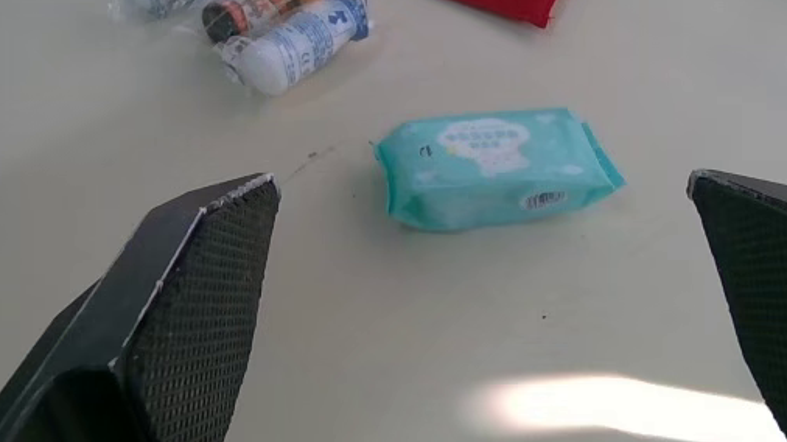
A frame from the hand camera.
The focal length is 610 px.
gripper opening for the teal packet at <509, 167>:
51 mm.
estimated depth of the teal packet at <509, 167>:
262 mm.
